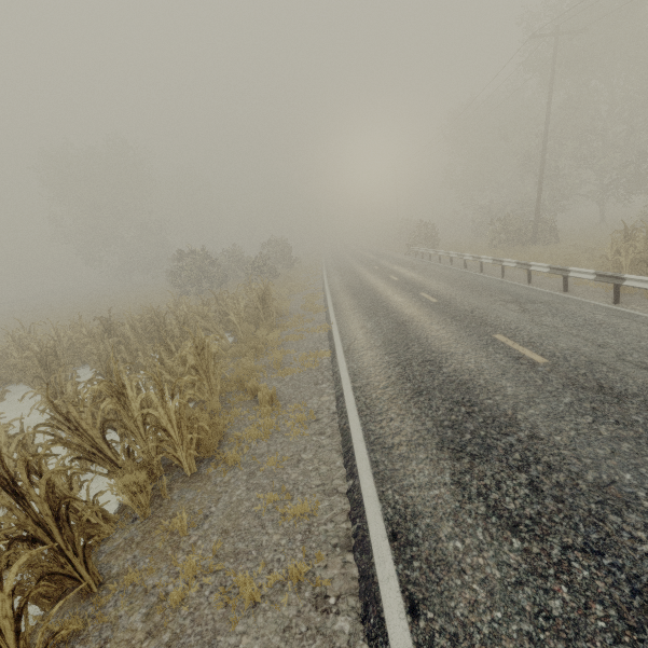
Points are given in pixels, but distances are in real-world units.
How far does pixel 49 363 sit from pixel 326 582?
33.5ft

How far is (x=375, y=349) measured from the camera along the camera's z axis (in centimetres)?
853

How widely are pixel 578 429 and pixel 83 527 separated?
592 cm

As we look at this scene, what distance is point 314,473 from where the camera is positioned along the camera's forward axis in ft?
15.7

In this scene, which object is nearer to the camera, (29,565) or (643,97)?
(29,565)

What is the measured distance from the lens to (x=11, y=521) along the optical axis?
3.21m

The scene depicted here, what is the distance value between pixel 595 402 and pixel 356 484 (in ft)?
11.8

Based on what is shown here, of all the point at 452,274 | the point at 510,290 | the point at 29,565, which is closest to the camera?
the point at 29,565

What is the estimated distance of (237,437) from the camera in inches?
232

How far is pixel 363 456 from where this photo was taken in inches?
187

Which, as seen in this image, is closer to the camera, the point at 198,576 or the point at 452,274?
the point at 198,576

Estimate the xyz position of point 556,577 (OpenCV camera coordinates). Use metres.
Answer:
(1.88, 2.04, 2.82)

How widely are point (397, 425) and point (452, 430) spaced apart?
79 cm

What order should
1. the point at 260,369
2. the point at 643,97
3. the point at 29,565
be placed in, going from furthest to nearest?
the point at 643,97, the point at 260,369, the point at 29,565

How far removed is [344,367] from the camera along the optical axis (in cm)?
791

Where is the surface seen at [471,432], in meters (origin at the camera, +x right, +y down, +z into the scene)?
(2.02, 1.49, 4.76)

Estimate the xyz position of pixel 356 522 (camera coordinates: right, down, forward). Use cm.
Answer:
(36, 218, 383)

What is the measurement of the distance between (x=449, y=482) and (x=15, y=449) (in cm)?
723

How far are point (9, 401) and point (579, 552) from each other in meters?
14.3

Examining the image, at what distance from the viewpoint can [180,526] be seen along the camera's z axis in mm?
4211

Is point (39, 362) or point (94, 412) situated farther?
point (39, 362)
